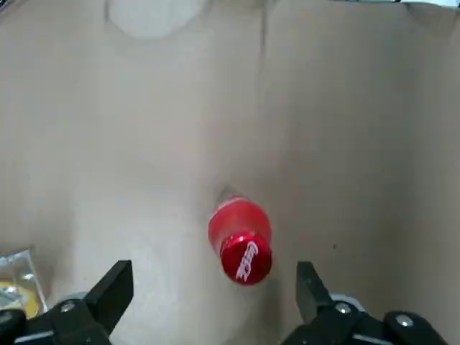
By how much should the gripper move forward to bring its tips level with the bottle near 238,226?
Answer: 1 centimetre.
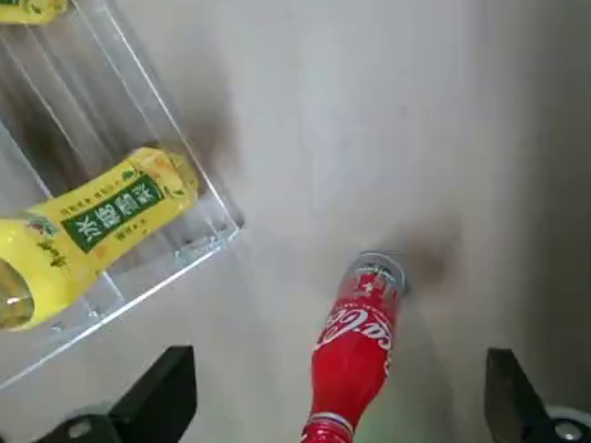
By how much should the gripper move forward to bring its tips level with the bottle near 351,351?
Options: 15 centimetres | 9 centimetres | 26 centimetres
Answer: 15 centimetres
